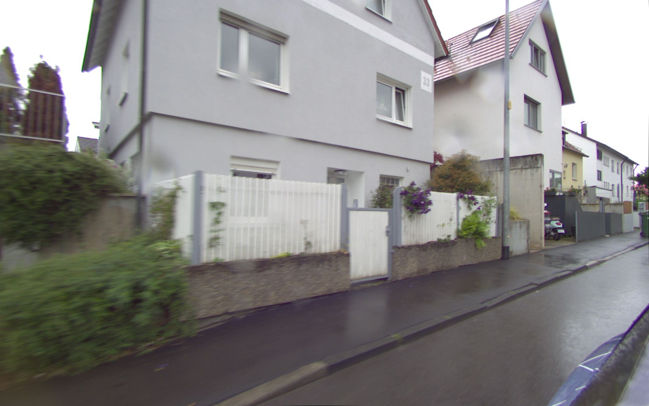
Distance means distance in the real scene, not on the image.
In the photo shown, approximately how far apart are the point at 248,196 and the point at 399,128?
6.39 metres

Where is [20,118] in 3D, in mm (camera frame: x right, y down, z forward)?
(-6541, -1679, 7319)

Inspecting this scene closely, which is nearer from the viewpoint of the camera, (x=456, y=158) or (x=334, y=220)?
(x=334, y=220)

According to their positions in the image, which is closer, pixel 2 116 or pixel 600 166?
pixel 2 116

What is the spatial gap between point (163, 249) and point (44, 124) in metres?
5.68

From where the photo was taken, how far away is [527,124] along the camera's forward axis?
14538mm

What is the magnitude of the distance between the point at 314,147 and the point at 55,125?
233 inches

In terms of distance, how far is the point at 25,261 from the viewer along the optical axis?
373cm

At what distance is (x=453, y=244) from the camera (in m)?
6.99

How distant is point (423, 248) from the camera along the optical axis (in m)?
6.29

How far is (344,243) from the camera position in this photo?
5209mm

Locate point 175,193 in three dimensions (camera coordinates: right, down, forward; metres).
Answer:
(-1.85, -0.07, 4.30)

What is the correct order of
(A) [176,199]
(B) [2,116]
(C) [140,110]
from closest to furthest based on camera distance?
(A) [176,199], (C) [140,110], (B) [2,116]

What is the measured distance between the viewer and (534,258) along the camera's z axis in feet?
27.8

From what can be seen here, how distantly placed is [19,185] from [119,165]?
6.59ft

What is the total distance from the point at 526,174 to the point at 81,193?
1162 cm

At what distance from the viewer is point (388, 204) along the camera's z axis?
6.22 m

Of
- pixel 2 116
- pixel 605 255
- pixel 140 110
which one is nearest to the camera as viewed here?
pixel 140 110

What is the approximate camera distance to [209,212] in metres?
3.92

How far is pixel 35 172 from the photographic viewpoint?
448cm

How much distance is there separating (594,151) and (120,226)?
42.8 metres

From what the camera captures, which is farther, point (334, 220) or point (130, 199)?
point (130, 199)

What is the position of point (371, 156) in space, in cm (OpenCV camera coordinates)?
(136, -107, 885)
